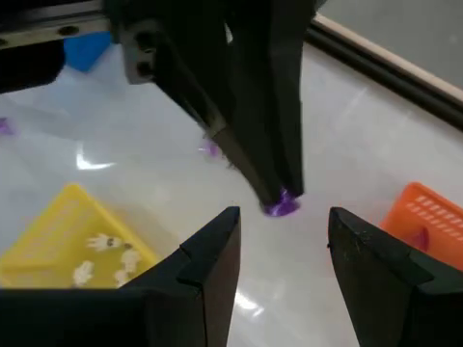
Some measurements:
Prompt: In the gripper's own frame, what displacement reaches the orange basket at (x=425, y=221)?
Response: 0.152 meters to the right / 0.100 meters down / 0.178 meters forward

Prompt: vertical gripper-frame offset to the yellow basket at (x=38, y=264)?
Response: 0.151 meters down

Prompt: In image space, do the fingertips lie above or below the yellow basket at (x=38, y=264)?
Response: above

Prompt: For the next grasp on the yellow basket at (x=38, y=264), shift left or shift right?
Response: left

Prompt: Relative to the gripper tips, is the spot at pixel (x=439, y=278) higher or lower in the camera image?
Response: lower

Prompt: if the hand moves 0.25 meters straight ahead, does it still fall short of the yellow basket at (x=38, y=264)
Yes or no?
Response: no

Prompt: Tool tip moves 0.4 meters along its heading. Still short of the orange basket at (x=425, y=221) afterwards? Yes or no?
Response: no

